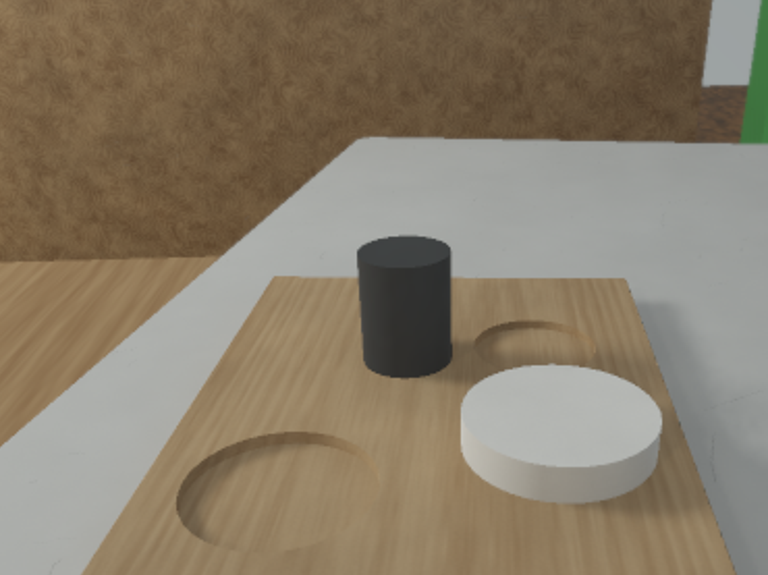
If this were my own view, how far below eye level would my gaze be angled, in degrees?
22°
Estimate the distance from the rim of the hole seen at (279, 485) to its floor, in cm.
0.4 cm
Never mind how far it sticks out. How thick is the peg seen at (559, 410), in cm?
5.3 cm
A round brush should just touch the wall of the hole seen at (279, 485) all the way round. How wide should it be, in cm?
5.2 cm
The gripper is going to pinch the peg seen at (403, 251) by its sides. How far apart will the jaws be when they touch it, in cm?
3.0 cm
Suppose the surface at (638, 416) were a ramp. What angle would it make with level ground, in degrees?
0°
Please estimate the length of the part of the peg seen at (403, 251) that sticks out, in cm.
3.7 cm
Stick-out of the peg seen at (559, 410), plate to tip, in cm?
1.1 cm
